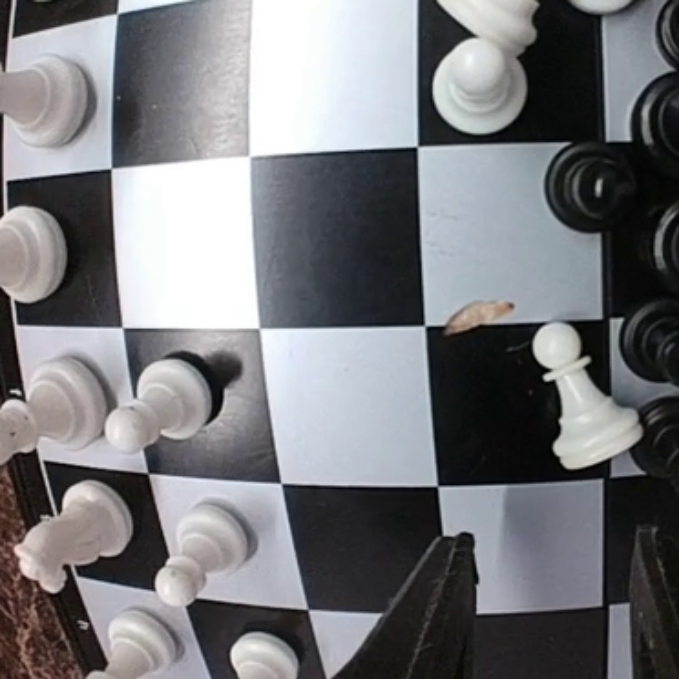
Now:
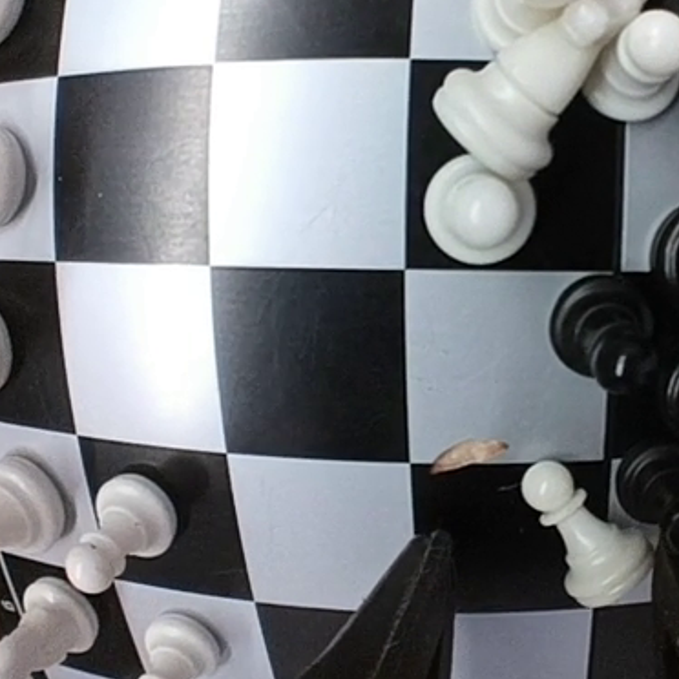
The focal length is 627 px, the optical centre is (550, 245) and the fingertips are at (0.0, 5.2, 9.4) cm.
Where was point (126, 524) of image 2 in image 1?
[164, 397]
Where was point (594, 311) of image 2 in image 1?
[580, 164]
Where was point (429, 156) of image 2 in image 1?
[436, 50]
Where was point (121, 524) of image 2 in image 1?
[159, 398]
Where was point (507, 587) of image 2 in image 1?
[521, 455]
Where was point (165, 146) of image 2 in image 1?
[212, 61]
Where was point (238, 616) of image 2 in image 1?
[265, 501]
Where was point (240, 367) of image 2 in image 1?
[273, 246]
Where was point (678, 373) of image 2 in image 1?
[662, 223]
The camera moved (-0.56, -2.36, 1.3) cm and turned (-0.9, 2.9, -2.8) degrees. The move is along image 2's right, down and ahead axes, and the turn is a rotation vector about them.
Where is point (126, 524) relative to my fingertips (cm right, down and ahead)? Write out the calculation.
Same point in image 1: (164, 397)
Lens distortion: too large to triangulate
Estimated depth: about 8.1 cm
Right of the camera: about -7.1 cm
Down from the camera: about 4.6 cm
From the fingertips = (right, down, depth) - fingertips = (-7.1, 4.6, 8.1) - (0.0, 5.2, 9.4) = (-7.1, -0.6, -1.3) cm
If I closed now, would that point be between the fingertips? no
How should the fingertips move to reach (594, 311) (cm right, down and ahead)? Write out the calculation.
Same point in image 1: (580, 164)
Lens distortion: small
With the camera's turn undone = (580, 164) rotated by (0.9, -2.9, 2.8) degrees = (552, 155)
Disparity in y = 155 - 311 = -156 px
Pixels from centre = 155 - 245 = -90 px
Depth = (focal length * move down - pixels from centre * move ahead) / disparity = (627 * (-2.36) - (-90) * 1.3) / (-156) = (-1479.72 - (-117)) / (-156) = -1362.72 / (-156) = 8.7 cm
Right of the camera = (x - centre x) * depth / focal length = (594 - 550) * 8.7 / 627 = 0.6 cm
Down from the camera = (y - centre y) * depth / focal length = (311 - 245) * 8.7 / 627 = 0.9 cm
From the fingertips = (right, down, depth) - fingertips = (0.6, 0.9, 8.7) - (0.0, 5.2, 9.4) = (0.6, -4.3, -0.7) cm
If I closed now, would that point be between the fingertips? no
